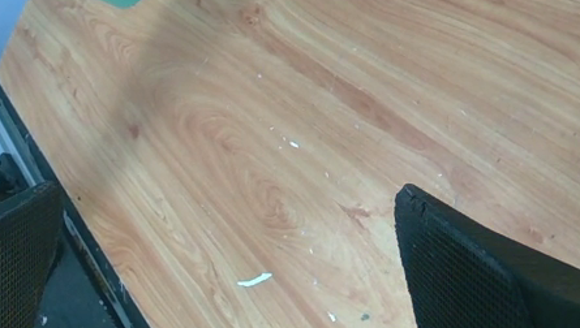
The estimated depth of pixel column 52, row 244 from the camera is 14.1 cm.
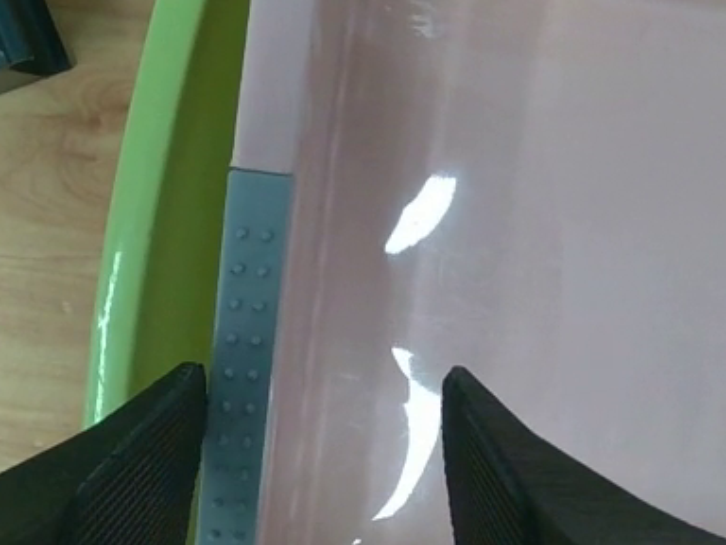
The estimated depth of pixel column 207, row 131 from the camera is 14.8 cm.
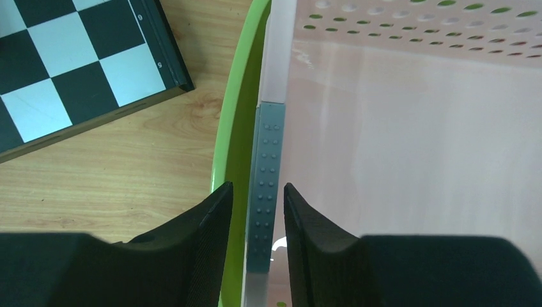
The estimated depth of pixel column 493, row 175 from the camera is 22.5 cm.
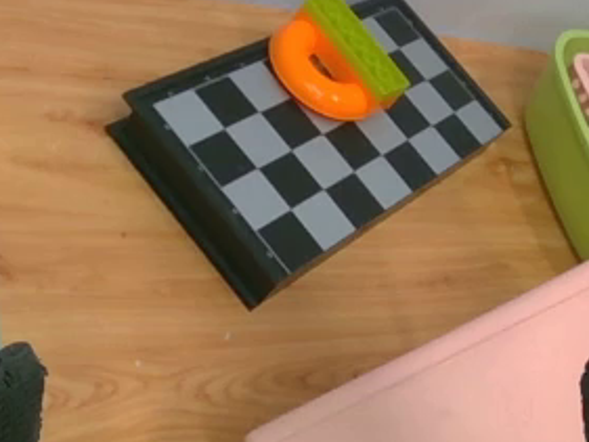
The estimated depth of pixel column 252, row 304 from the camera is 58.8 cm.
